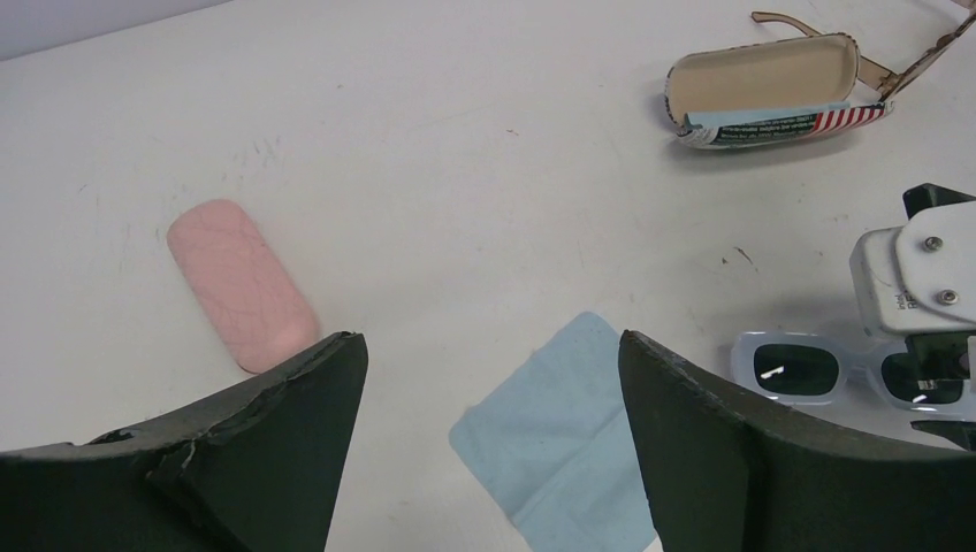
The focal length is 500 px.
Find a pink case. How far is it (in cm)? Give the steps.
Pixel: (249, 296)
Opposite edges: (203, 308), (276, 260)
Apparent span = √((276 - 203)² + (308 - 260)²) = 87 px
Actual span ≈ 5.9 cm
Depth = focal length · actual span / apparent span = 500 · 5.9 / 87 = 33.9 cm
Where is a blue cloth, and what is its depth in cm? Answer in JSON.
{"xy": [540, 442], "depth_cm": 32.9}
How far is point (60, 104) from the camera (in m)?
0.49
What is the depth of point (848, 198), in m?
0.39
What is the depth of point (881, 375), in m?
0.31
